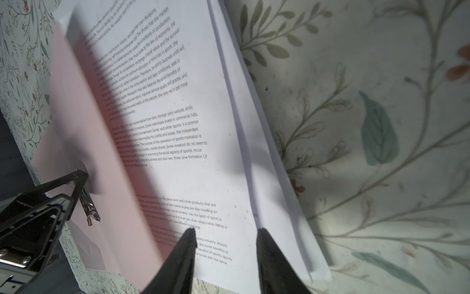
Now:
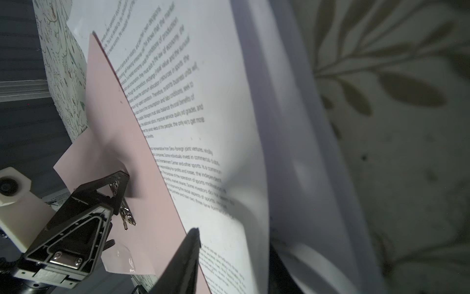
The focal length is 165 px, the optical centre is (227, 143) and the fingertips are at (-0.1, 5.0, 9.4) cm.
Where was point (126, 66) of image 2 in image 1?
[115, 52]
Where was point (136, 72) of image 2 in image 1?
[126, 56]
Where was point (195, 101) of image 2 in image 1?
[181, 71]
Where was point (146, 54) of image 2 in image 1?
[138, 41]
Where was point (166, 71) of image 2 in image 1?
[156, 53]
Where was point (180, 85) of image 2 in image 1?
[168, 63]
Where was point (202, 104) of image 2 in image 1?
[186, 73]
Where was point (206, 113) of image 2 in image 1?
[190, 78]
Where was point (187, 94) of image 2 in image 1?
[174, 68]
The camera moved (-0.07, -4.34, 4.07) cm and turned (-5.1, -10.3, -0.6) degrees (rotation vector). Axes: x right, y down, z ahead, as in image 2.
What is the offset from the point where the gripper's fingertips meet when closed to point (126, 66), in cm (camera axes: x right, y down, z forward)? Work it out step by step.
In image 1: (115, 52)
Lens distortion: small, but non-square pixels can throw off triangulation
Depth ≈ 12.4 cm
Right of the camera ≈ -7.5 cm
Down from the camera ≈ -5.4 cm
Offset = (right, down, depth) - fingertips = (-7.5, -5.4, 12.4) - (-0.1, 5.0, 9.4) = (-7.4, -10.4, 3.0) cm
Between the fingers? no
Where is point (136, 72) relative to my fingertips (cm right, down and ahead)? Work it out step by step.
In image 1: (126, 56)
Lens distortion: small, but non-square pixels can throw off triangulation
Depth ≈ 11.6 cm
Right of the camera ≈ -6.3 cm
Down from the camera ≈ -4.6 cm
Offset = (right, down, depth) - fingertips = (-6.3, -4.6, 11.6) - (-0.1, 5.0, 9.4) = (-6.2, -9.6, 2.2) cm
Between the fingers? no
